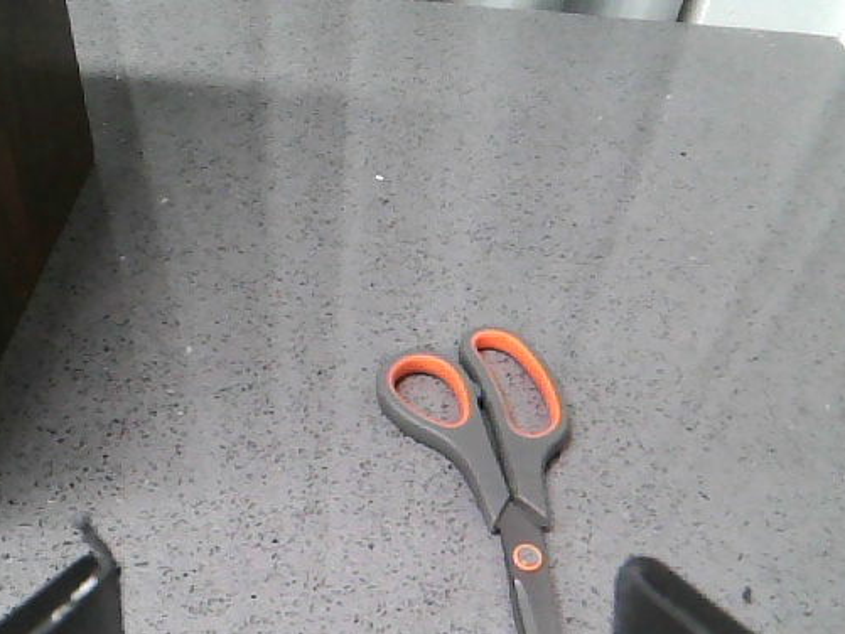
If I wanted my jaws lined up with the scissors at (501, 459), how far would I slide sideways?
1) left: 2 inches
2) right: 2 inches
2)
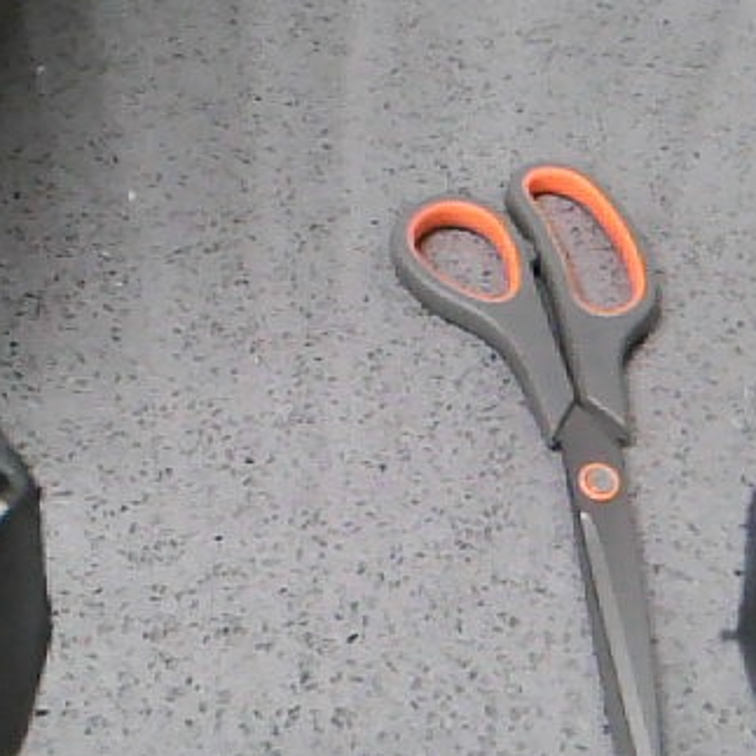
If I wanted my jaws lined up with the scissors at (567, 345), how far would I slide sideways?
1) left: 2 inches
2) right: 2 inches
2)
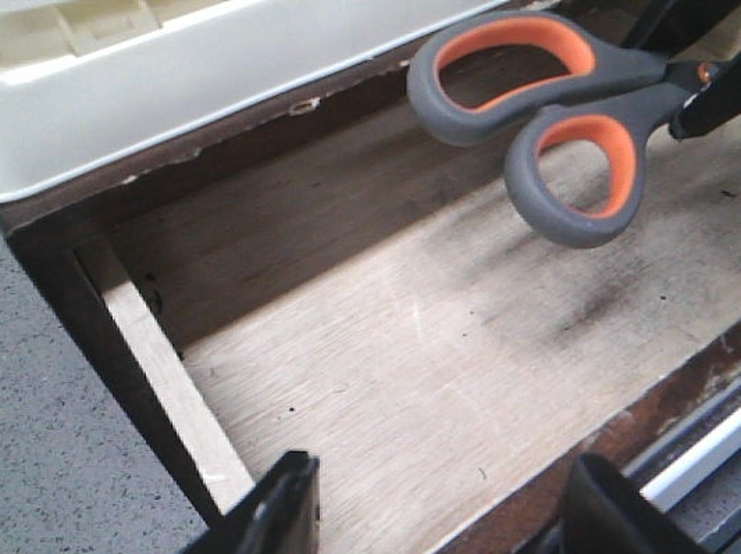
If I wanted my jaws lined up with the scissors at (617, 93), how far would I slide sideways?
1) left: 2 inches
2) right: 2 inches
2)
